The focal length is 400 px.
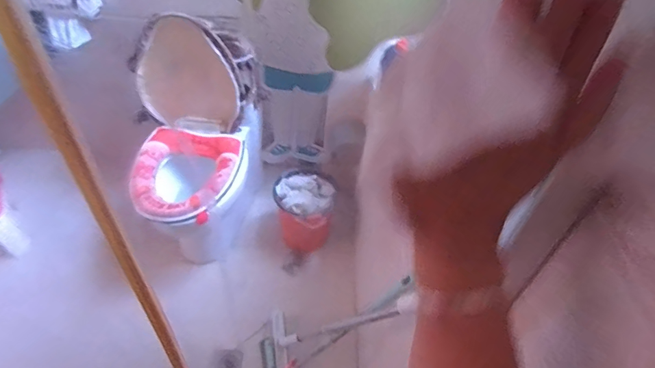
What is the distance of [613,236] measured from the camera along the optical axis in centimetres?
26.8

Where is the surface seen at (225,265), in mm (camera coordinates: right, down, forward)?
(-422, 334, 1644)

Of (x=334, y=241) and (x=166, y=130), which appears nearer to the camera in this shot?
(x=166, y=130)

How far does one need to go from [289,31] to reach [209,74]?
1.292 m

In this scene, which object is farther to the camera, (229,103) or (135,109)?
(135,109)

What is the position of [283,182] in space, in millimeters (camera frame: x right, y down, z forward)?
(-171, -4, 1573)

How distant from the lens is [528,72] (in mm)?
146

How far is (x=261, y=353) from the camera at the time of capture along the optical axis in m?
1.335

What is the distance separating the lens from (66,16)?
137.1cm

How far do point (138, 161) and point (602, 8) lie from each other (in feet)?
4.778

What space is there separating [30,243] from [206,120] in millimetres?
977

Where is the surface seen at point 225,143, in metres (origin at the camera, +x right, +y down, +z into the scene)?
(-0.389, -0.152, 1.518)

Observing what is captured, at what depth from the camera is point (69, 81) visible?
5.224 feet

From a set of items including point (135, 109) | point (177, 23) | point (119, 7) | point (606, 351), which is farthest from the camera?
point (135, 109)

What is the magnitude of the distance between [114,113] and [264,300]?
41.88 inches

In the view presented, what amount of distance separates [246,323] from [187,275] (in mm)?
308

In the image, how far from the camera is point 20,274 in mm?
1677

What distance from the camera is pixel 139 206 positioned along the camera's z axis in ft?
4.180

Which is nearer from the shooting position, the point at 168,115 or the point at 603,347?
the point at 603,347

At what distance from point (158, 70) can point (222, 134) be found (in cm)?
30.8

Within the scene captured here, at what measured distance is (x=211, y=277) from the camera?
1.636m

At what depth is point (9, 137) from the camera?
1703mm

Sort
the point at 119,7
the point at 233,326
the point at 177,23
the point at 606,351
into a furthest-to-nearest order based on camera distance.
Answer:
the point at 233,326, the point at 119,7, the point at 177,23, the point at 606,351
